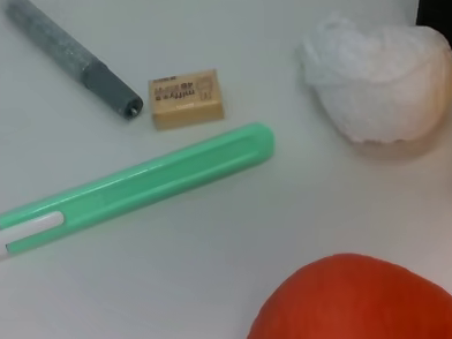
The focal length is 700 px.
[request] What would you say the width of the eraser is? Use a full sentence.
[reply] The eraser is roughly 31 mm across.
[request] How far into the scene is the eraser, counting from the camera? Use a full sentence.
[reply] The distance between the lens and the eraser is 307 mm.
